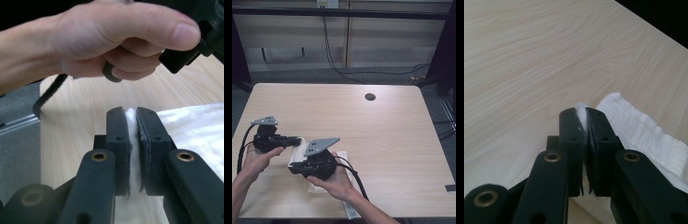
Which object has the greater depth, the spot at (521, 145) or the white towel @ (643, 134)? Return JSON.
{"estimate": "white towel @ (643, 134)"}

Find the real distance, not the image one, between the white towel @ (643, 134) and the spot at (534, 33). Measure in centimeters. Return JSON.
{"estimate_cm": 22.5}

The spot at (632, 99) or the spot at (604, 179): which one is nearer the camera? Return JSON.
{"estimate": "spot at (604, 179)"}

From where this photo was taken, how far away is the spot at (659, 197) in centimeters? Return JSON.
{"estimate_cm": 5.3}

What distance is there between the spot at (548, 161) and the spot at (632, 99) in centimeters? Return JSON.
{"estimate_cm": 26.4}

